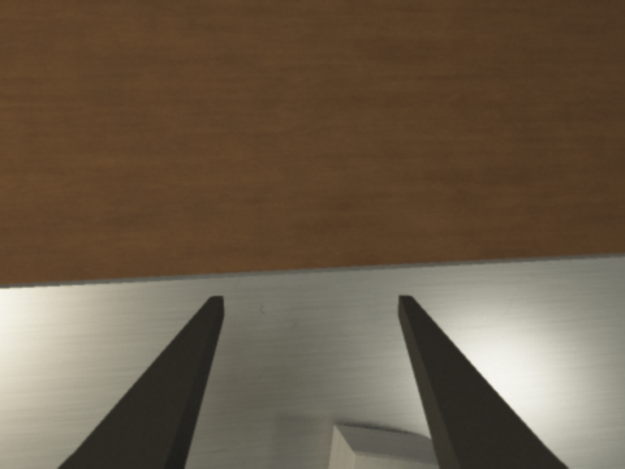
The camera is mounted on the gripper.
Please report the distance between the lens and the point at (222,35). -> Looks like 861 millimeters.
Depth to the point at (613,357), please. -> About 235 millimeters.
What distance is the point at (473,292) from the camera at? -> I'd say 231 millimeters.
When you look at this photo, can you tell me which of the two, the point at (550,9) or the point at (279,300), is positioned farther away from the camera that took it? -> That's the point at (550,9).
